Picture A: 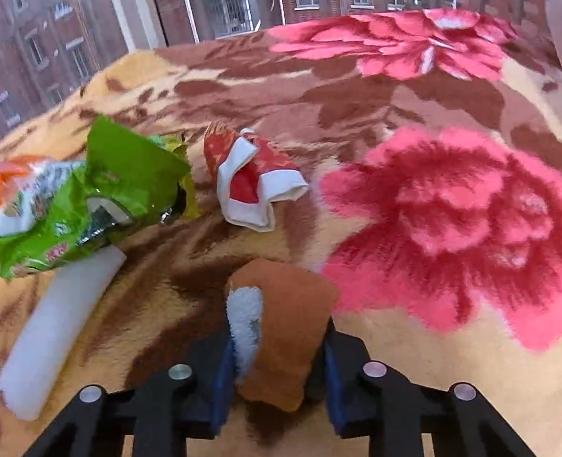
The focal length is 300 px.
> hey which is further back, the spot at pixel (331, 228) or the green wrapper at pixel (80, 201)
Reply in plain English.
The spot at pixel (331, 228) is deeper.
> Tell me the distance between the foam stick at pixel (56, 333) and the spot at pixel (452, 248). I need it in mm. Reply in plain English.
approx 211 mm
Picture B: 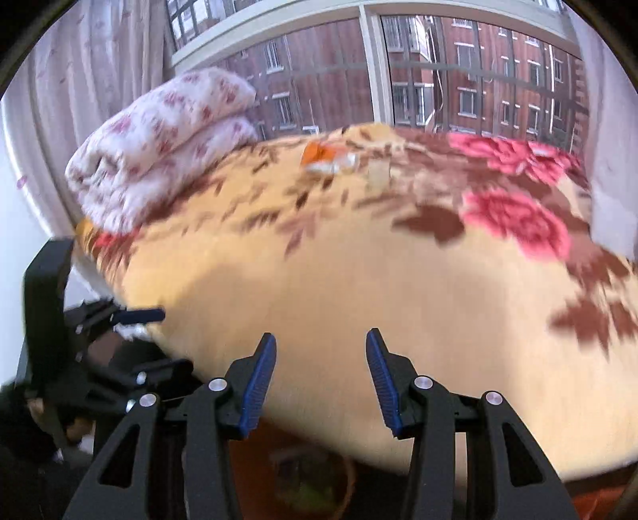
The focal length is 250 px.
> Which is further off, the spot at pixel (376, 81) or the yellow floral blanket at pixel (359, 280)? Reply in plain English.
The spot at pixel (376, 81) lies farther out.
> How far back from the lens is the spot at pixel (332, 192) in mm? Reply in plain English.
Estimated at 399 mm.
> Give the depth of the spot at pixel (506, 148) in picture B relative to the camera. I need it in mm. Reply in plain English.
Roughly 429 mm.
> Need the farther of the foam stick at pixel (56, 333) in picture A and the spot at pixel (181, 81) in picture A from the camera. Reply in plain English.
The spot at pixel (181, 81) in picture A, by depth.
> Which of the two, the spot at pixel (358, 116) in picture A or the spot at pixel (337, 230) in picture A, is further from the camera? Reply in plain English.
Looks like the spot at pixel (358, 116) in picture A.
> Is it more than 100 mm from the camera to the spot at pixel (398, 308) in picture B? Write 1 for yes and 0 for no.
1
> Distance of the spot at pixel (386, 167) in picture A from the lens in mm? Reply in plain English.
It's about 179 mm away.
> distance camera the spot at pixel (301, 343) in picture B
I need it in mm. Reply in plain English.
Estimated at 189 mm.
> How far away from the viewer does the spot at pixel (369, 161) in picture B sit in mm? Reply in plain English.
About 471 mm from the camera.
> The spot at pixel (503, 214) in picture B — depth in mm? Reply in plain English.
The camera is 294 mm from the spot at pixel (503, 214) in picture B.
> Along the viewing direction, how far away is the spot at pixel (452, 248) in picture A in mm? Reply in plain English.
137 mm from the camera.
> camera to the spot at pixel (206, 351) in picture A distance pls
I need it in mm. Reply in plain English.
90 mm.
